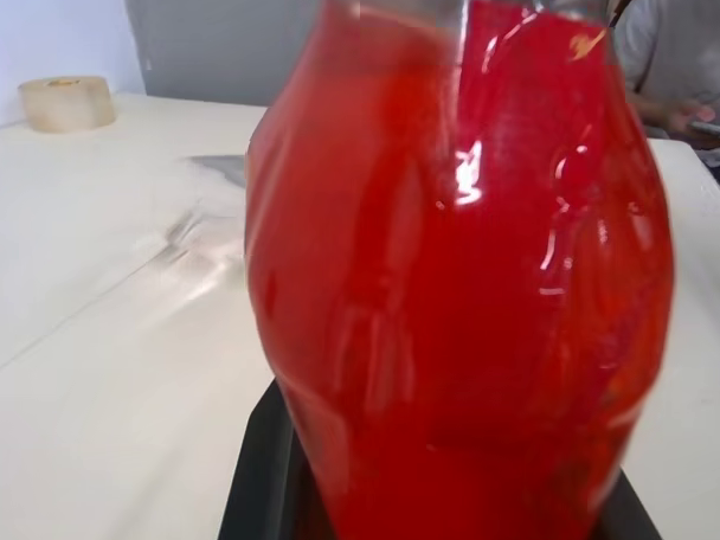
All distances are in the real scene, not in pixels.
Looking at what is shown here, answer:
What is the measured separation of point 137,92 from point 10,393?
25.71 inches

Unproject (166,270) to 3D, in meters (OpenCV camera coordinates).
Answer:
(-0.116, 0.001, 0.279)

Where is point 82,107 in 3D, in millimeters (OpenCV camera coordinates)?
(-320, -188, 533)

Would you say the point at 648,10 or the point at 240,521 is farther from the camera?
the point at 648,10

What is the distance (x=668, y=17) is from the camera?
3.023 ft

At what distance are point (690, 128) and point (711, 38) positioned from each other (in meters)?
0.200

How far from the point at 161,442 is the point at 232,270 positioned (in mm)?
119

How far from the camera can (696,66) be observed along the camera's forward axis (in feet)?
2.949

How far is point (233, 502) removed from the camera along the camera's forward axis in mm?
60

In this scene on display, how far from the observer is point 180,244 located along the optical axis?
0.956 feet

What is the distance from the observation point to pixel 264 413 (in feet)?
0.232

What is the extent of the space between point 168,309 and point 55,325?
58 millimetres

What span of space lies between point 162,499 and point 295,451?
129 mm

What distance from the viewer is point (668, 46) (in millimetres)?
926

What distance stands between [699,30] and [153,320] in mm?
1115

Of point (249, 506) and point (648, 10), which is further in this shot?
point (648, 10)

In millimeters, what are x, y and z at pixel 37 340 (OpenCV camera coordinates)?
(-162, 36, 231)

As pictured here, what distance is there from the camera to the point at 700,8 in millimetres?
891

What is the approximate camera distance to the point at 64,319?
0.800ft

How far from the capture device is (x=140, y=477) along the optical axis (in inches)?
6.56
